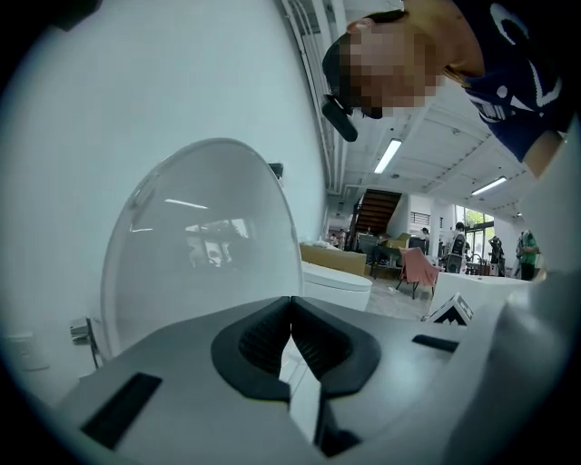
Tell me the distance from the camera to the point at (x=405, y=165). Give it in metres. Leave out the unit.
2.66
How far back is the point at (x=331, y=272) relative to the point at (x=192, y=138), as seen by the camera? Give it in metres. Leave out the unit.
0.75
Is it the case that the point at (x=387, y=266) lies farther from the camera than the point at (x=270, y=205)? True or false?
true
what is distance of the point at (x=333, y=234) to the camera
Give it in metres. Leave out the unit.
4.49
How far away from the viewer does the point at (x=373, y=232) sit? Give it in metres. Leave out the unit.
4.19
